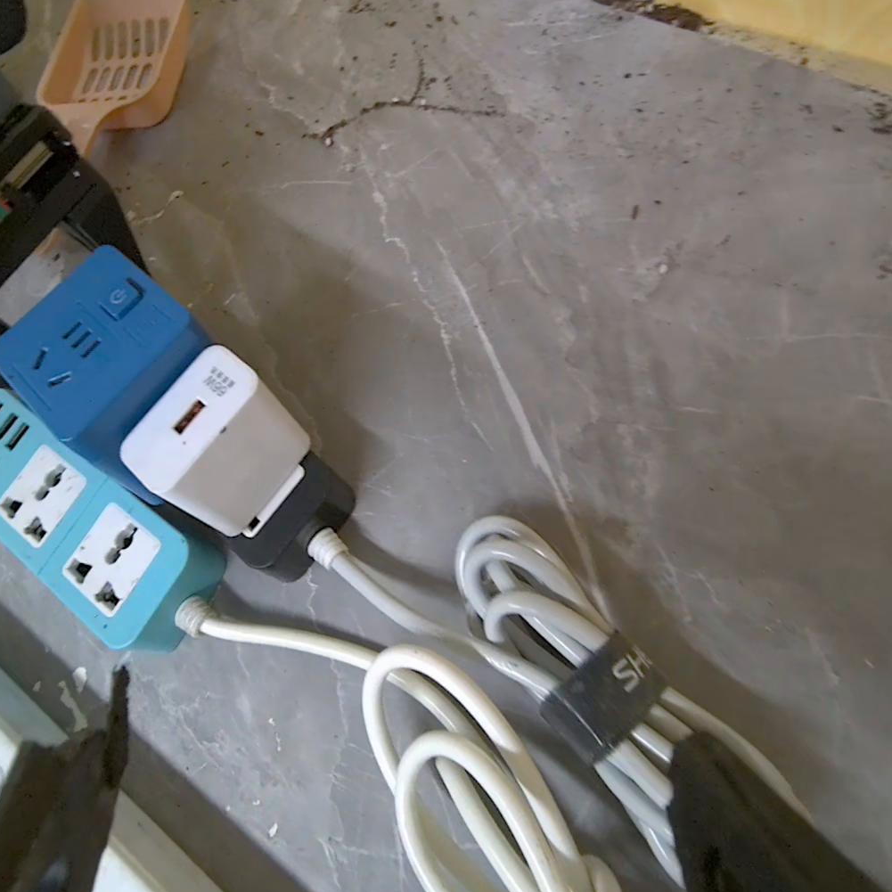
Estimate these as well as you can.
- If the photo were rotated 180 degrees, which side of the black power strip would the blue cube adapter be on, right or left?
a: left
b: right
- b
- To stop the black power strip from being pushed sideways into the blue cube adapter, which side of the black power strip should a stopper go on, left or right, as the camera sees it?
a: right
b: left
- b
- Should someone push the white USB charger rightward, as the camera sees it, to bring it within the gripper's reach?
a: no
b: yes
- b
- Would shifting the gripper to the left, as the camera sees it, shrink its sideways misalignment with the white USB charger?
a: no
b: yes
- b
